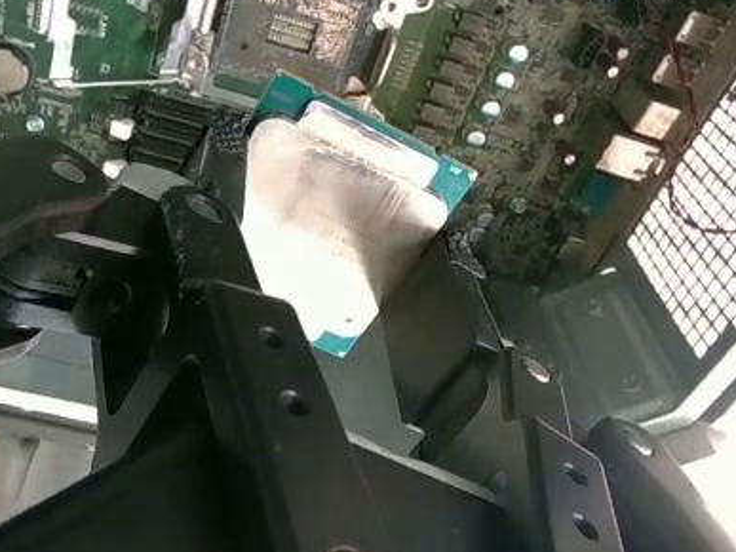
- Identify whichever of pixel [282, 111] and pixel [531, 197] lies farther from the camera.
- Pixel [531, 197]
- Identify whichever of pixel [261, 532] and pixel [611, 446] lies farther from the camera.
- Pixel [611, 446]
- Identify whichever of pixel [571, 509] and pixel [714, 193] lies farther from the camera.
- Pixel [714, 193]
- How far into the scene is pixel [550, 410], counting from the camera, in cm?
- About 11.2 cm
- Report the point-to-point distance between pixel [611, 446] and pixel [261, 532]. I need it in cm.
- About 6.6 cm
